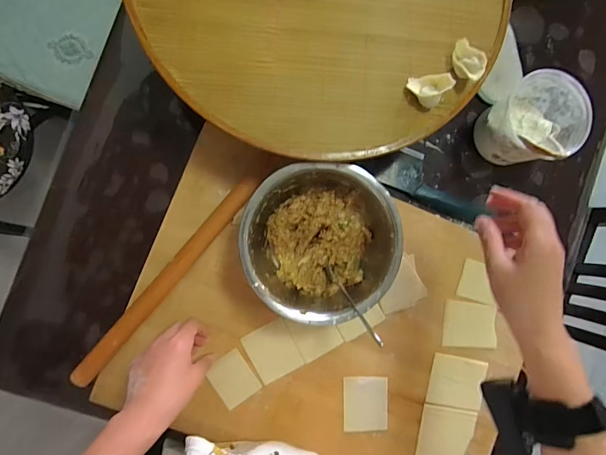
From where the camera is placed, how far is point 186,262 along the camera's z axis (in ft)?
1.634

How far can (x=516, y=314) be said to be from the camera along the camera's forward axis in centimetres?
33.5

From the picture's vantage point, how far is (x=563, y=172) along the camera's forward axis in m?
0.597

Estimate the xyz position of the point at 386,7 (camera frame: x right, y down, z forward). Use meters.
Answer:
(0.098, -0.260, 0.436)

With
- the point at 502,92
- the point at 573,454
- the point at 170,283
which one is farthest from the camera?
the point at 502,92

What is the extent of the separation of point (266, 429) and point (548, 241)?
0.425 meters

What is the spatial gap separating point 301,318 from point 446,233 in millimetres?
256

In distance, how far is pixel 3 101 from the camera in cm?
78.3

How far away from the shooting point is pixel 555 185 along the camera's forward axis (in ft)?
1.955

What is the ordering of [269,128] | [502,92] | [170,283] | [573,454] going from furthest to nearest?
[502,92] → [170,283] → [269,128] → [573,454]

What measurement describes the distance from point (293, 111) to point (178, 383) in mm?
329

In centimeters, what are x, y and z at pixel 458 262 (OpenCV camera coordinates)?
(22.8, 5.1, 54.2)

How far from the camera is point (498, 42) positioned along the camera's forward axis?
457mm

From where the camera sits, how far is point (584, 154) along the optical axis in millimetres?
602

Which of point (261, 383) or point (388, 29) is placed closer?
point (388, 29)

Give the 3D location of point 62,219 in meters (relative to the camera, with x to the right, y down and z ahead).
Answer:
(-0.333, -0.012, 0.512)

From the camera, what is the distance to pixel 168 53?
1.343 ft

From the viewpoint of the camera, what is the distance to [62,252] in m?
0.513

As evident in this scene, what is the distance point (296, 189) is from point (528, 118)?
36.1cm

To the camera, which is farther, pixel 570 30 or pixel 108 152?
pixel 570 30

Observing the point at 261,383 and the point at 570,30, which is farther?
the point at 570,30

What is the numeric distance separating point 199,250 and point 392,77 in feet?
1.078

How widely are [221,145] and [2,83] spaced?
0.656 metres
